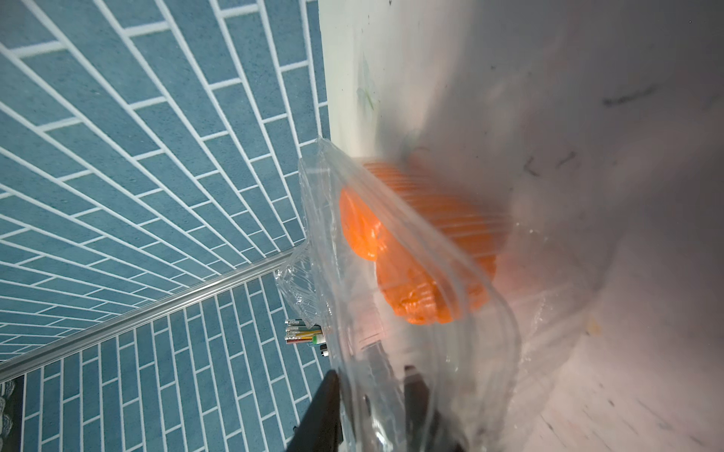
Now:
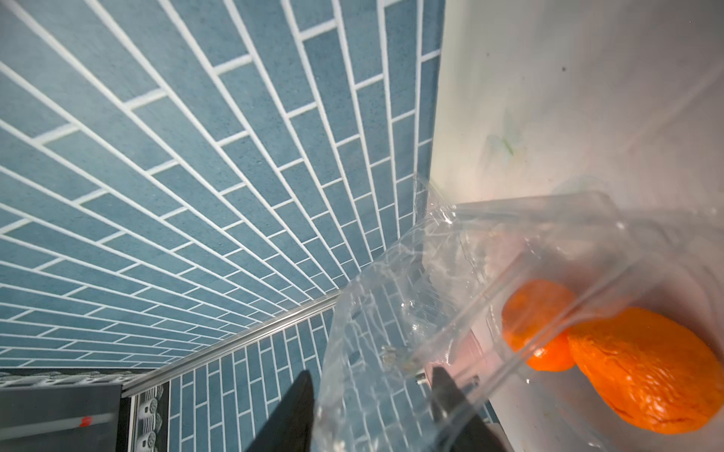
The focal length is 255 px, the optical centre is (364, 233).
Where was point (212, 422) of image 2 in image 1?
[86, 417]
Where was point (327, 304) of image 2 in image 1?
[237, 279]
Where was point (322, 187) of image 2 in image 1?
[203, 139]
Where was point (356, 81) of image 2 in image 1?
[222, 7]
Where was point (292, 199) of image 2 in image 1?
[161, 150]
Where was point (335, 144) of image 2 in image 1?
[208, 85]
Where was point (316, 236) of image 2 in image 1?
[207, 200]
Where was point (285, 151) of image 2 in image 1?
[134, 83]
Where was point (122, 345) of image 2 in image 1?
out of view
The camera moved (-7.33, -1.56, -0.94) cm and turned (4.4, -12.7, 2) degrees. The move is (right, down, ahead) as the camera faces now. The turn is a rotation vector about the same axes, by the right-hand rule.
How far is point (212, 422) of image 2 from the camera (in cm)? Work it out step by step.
Same point in image 1: (86, 417)
Lens distortion: small, but non-square pixels can throw off triangulation
Estimated depth ≈ 69.5 cm
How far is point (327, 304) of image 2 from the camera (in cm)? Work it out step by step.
Same point in image 1: (237, 279)
Lens distortion: small
With the camera's turn undone = (237, 279) rotated by (-4.4, 12.7, -2) degrees = (302, 298)
Shift in x = 302 − 327 = -25 px
Pixels from centre = 302 − 364 = -62 px
Depth = (focal length × move right − pixels from centre × move ahead) / shift = (255 × (-7.33) − (-62) × (-0.94)) / (-25) = (-1869.15 − 58.28) / (-25) = -1927.43 / (-25) = 77.1 cm
